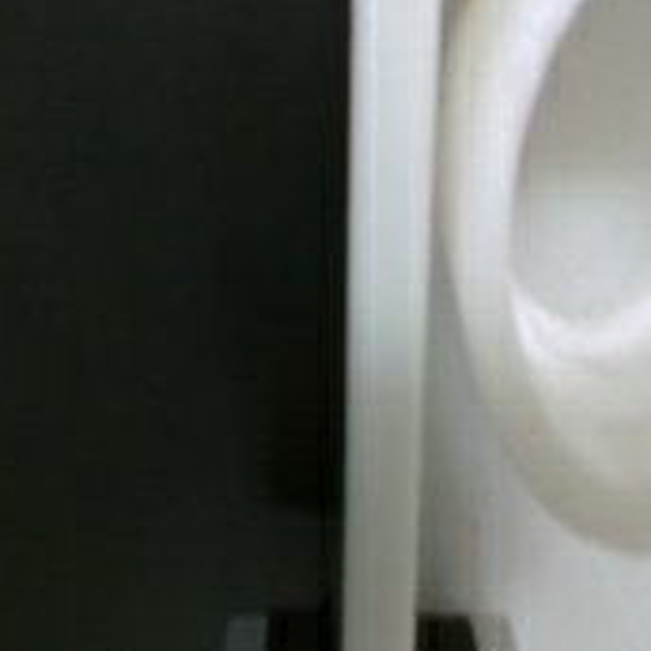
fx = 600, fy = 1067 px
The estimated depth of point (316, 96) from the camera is 7.7 cm.
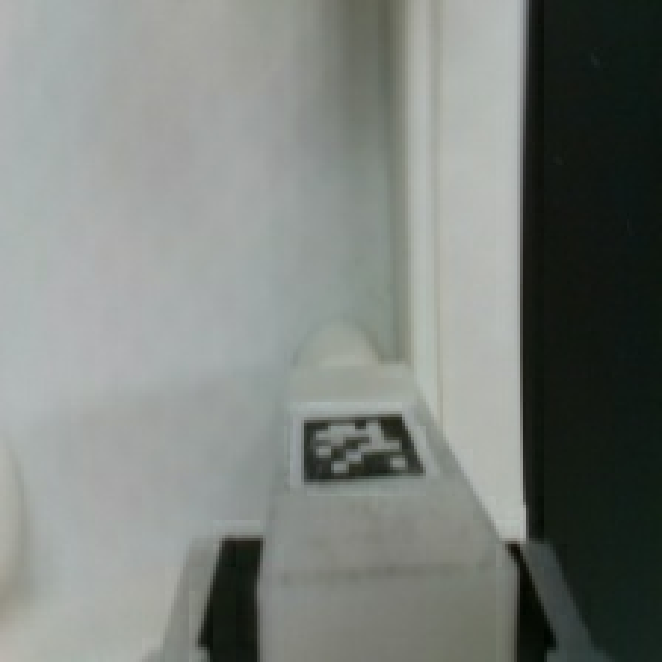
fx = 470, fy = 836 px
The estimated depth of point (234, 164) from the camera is 13.8 cm.
